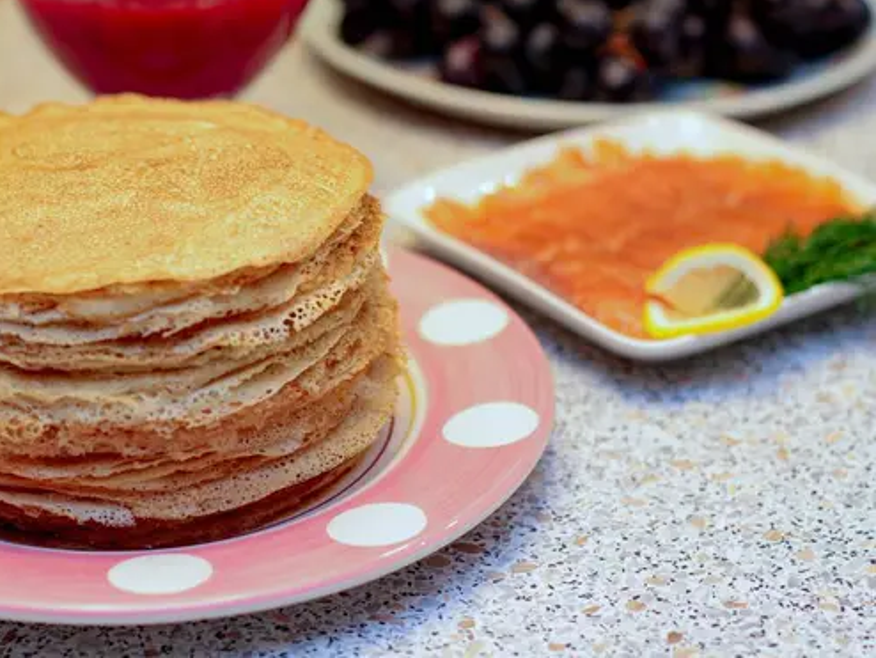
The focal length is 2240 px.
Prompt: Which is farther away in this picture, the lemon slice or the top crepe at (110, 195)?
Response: the lemon slice

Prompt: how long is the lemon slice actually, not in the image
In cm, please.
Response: 5.8 cm

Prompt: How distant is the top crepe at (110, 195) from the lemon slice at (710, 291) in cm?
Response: 28.4 cm

